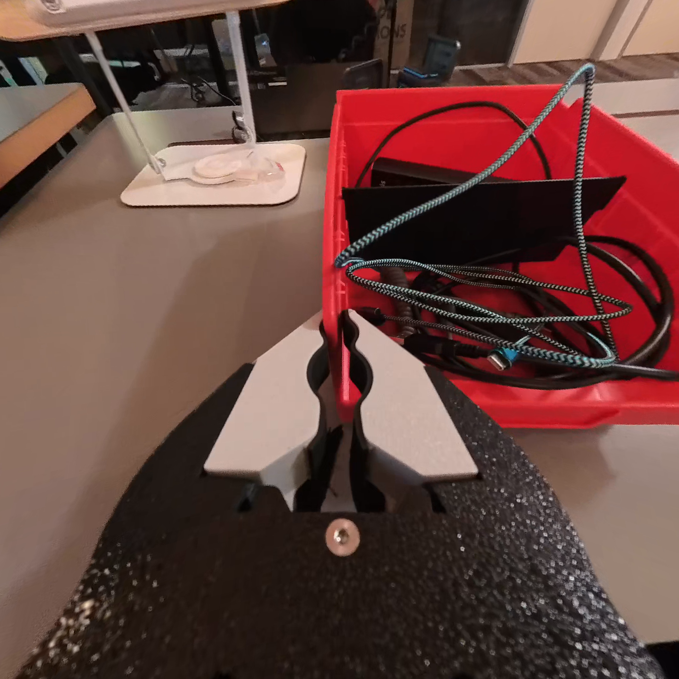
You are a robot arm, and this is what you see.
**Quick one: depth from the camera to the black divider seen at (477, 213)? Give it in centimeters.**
21.0 centimeters

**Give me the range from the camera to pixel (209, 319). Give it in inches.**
9.7 inches

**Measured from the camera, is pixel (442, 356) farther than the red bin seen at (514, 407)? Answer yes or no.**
yes

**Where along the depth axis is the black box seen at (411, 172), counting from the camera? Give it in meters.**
0.270 meters

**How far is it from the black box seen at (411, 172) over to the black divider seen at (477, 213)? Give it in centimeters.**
9.4 centimeters

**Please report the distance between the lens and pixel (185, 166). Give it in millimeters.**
395 millimeters

